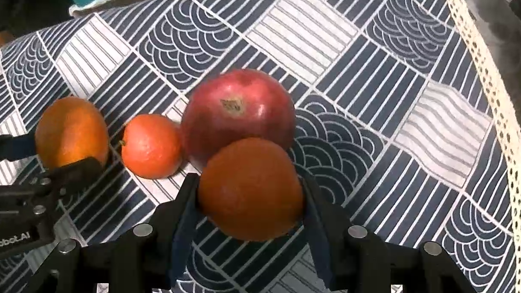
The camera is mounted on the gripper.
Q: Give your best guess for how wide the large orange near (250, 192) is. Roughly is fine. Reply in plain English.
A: The large orange near (250, 192) is roughly 4 cm across.
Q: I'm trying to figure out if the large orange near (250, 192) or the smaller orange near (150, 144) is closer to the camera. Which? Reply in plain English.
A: For the large orange near (250, 192) versus the smaller orange near (150, 144), closer to the camera is the large orange.
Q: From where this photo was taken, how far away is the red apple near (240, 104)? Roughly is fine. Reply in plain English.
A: The distance between the camera and the red apple near (240, 104) comes out to 14 cm.
